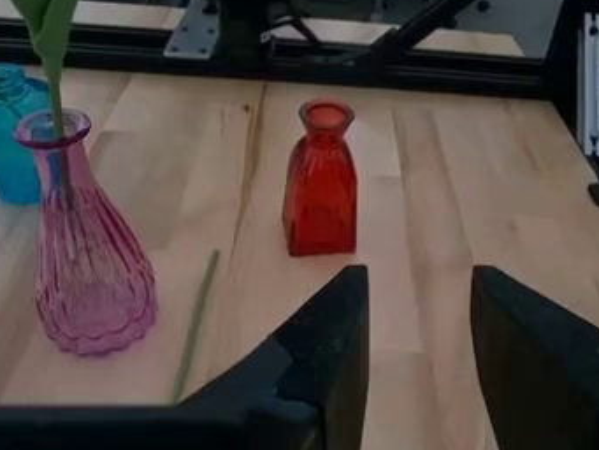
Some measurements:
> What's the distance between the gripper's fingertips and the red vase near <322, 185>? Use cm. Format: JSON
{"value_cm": 29.7}
